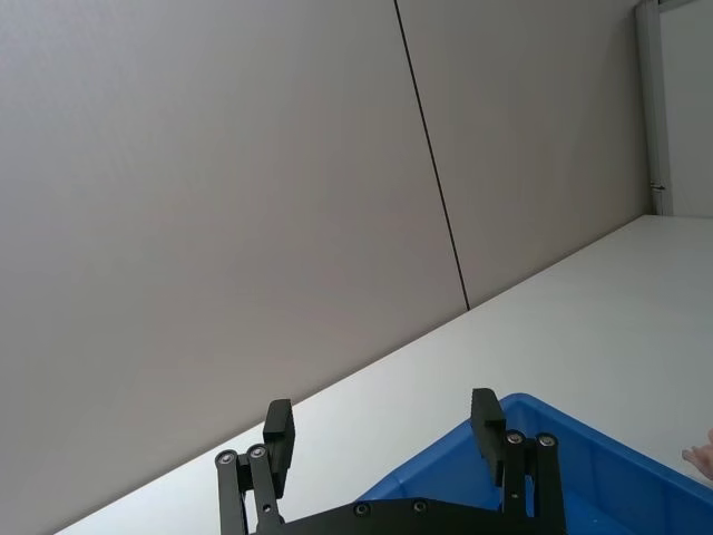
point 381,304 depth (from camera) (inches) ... 23.0
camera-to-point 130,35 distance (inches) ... 16.6
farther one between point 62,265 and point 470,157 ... point 470,157
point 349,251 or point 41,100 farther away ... point 349,251
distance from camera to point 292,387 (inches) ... 21.6
